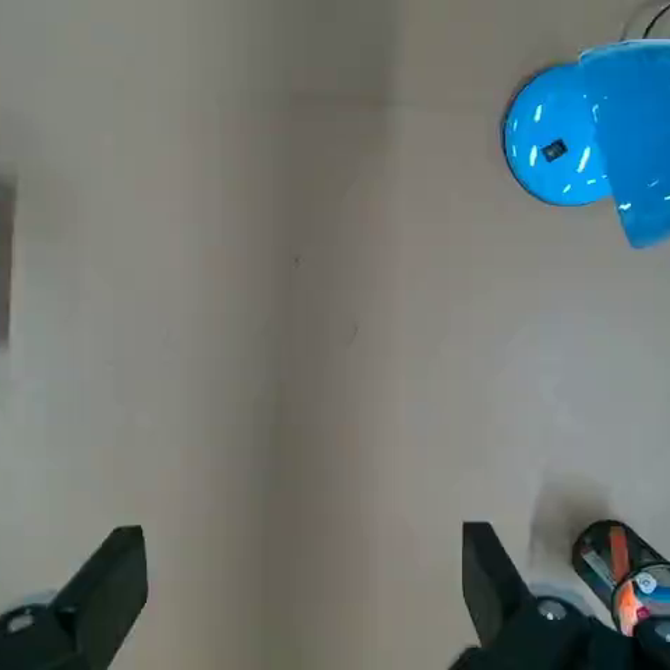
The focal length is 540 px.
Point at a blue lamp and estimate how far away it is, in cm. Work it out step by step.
Position in the image: (653, 124)
Endpoints: (640, 41), (653, 243)
Size in the image = √((653 - 640)² + (243 - 41)²) = 202 px
Real size ≈ 9.5 cm
Depth = focal length × real size / size in the image = 540 × 9.5 / 202 = 25.4 cm
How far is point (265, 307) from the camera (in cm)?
56.7
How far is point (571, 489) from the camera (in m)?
0.603
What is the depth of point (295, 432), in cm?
58.5
